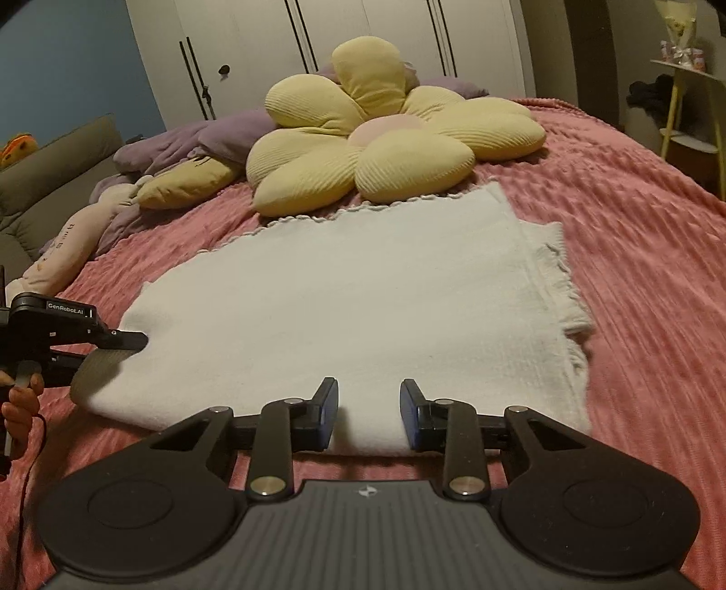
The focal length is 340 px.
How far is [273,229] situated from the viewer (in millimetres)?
388

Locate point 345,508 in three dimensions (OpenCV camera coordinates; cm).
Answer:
(-0.4, 3.5, 5.1)

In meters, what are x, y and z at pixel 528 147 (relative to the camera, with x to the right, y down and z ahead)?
(0.221, -0.218, 0.390)

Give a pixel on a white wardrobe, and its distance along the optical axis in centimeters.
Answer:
(317, 50), 161.6 centimeters

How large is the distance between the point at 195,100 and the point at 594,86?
359.7 centimetres

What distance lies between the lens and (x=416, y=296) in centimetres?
22.8

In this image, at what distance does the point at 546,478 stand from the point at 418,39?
2173 mm

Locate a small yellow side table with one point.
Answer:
[671, 113]

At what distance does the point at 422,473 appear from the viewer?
0.459ft

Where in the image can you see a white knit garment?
[364,309]

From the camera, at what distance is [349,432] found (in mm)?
154

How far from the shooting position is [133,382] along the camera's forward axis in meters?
0.213

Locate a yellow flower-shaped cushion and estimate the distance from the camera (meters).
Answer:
[385, 140], 0.422 meters

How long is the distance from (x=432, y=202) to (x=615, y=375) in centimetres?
24.7

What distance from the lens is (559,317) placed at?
6.73 inches

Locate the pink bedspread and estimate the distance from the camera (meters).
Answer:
(636, 236), 0.231 meters

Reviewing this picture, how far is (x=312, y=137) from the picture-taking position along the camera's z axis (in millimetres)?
561

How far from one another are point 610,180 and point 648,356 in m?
0.265

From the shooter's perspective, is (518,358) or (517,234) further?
(517,234)

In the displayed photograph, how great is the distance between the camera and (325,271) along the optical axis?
267mm

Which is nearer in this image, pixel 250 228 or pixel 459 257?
pixel 459 257

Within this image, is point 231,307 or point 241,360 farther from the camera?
point 231,307
